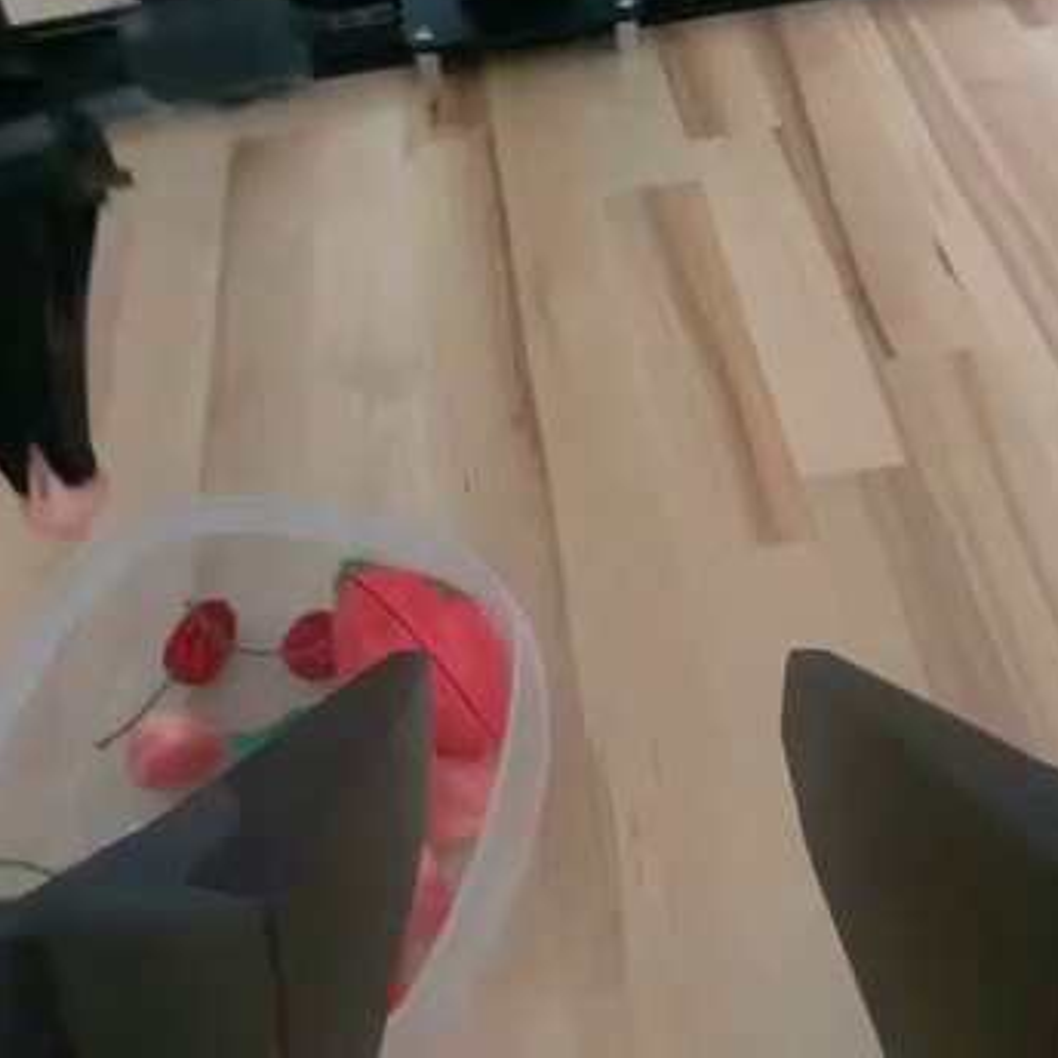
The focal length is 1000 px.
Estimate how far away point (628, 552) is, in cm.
36.2
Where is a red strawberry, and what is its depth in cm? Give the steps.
Position in the image: (401, 613)
Opposite edges: (338, 585), (506, 715)
Size in pixels = √((506 − 338)² + (715 − 585)²) = 212 px
Physical size ≈ 6.7 cm
Distance = focal length × physical size ÷ size in pixels = 1000 × 6.7 ÷ 212 = 31.6 cm
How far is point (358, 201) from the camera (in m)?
0.485
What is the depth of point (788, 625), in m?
0.340
